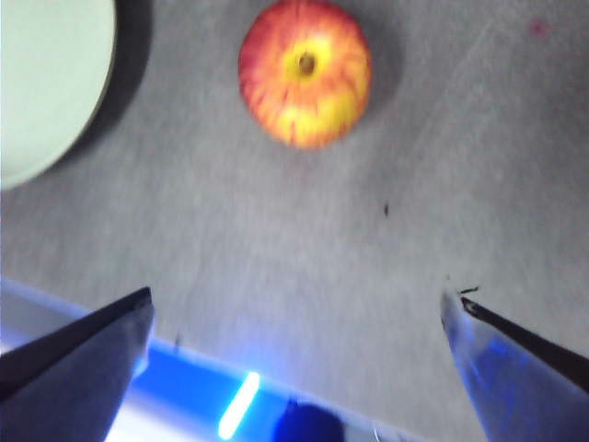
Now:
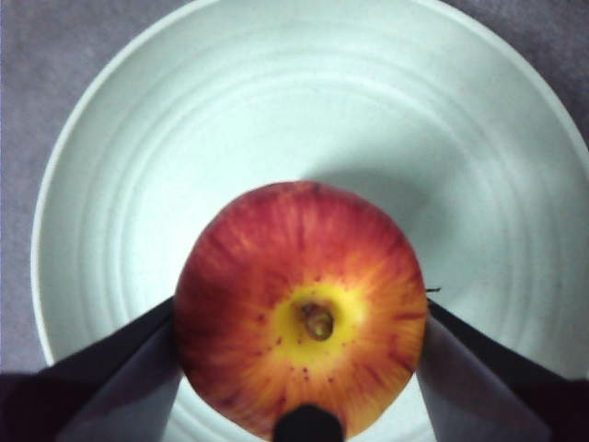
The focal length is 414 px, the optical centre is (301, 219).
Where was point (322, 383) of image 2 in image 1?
moved
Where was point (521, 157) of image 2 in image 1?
out of view
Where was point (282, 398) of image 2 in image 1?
moved
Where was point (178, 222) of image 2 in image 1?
out of view
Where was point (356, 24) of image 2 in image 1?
out of view
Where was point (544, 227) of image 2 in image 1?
out of view
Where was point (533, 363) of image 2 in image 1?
on the gripper
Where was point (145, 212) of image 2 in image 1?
out of view
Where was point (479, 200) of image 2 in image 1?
out of view
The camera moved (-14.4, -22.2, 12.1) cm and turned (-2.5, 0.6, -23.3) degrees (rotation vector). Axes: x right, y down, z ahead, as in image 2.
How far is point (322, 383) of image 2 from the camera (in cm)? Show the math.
In image 1: it moved, so can't triangulate
Estimated depth ≈ 9.9 cm
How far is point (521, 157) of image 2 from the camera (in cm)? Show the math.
In image 1: out of view, so can't triangulate
Estimated depth ≈ 15.1 cm
